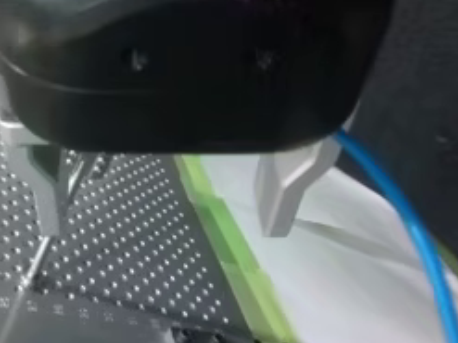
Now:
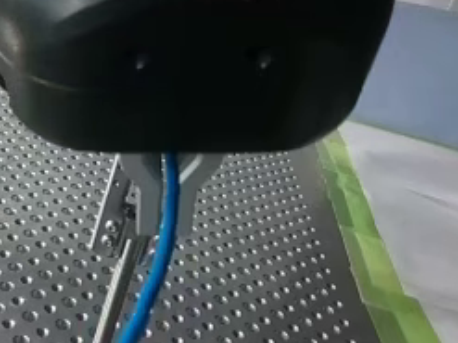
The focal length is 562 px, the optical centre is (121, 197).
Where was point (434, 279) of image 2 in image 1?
[232, 184]
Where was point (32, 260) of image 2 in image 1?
out of view
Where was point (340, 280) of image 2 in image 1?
[174, 187]
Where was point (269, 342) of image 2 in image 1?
[137, 229]
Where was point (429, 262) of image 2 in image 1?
[229, 173]
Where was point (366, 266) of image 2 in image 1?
[190, 177]
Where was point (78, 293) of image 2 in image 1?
[6, 201]
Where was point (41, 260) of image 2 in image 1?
out of view
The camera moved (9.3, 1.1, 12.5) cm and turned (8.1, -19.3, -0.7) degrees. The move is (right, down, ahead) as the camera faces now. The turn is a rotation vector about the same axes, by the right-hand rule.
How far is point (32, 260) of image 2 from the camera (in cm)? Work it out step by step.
In image 1: out of view, so can't triangulate
Depth ≈ 37.8 cm
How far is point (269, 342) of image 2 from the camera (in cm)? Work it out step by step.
In image 1: (137, 229)
Lens distortion: small
With the camera's turn undone = (137, 229) rotated by (-8.1, 19.3, 0.7) degrees = (338, 317)
Disparity in x = 338 − 269 = 69 px
Pixels from centre = 338 − 121 = 217 px
Depth = (focal length × move right − pixels from centre × move ahead) ÷ disparity = (562 × 9.3 − 217 × 12.5) ÷ 69 = (5226.6 − 2712.5) ÷ 69 = 2514.1 ÷ 69 = 36.4 cm
